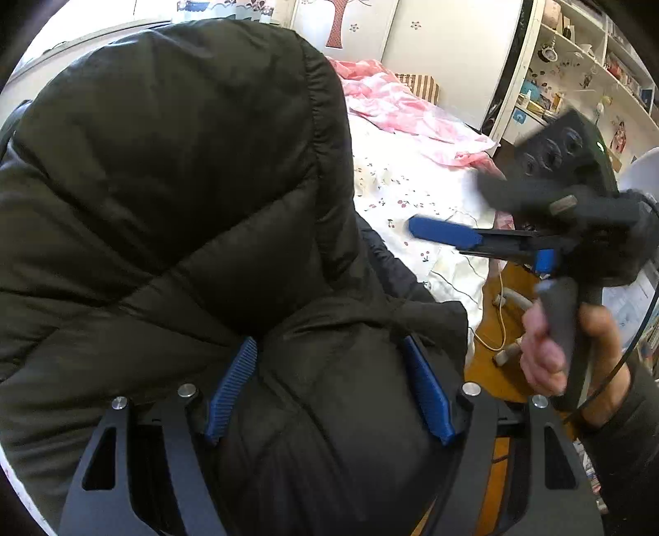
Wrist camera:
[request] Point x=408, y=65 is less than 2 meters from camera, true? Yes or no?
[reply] Yes
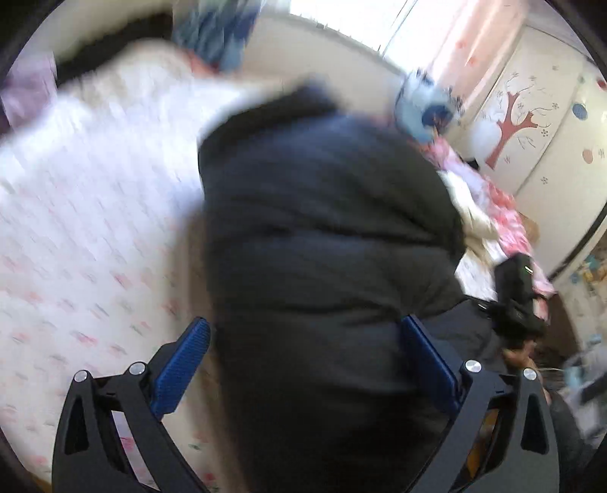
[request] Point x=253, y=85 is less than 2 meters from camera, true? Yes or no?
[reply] Yes
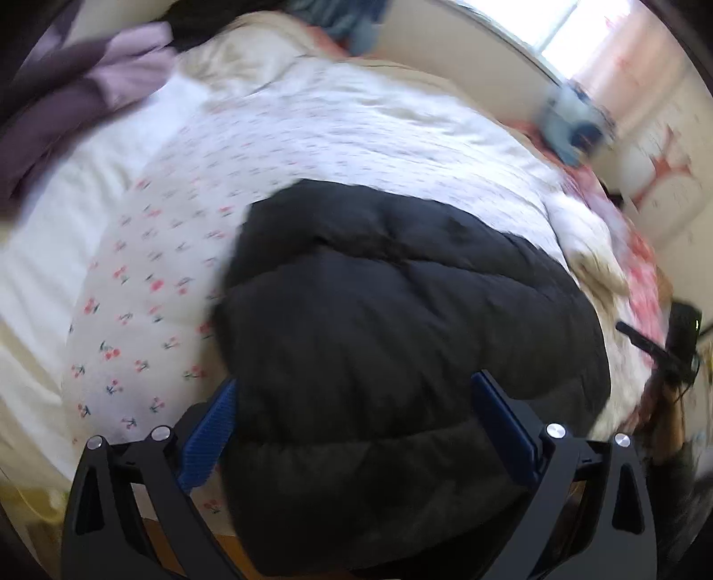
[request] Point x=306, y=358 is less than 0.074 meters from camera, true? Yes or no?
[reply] No
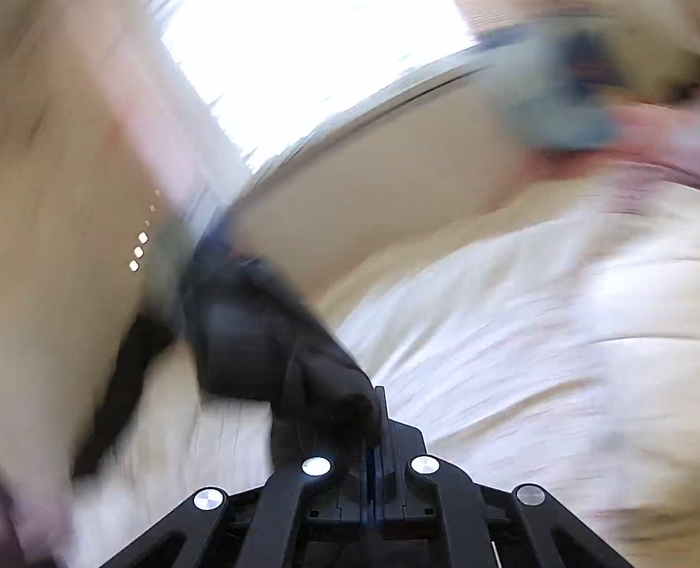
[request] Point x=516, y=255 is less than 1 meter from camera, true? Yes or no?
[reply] Yes
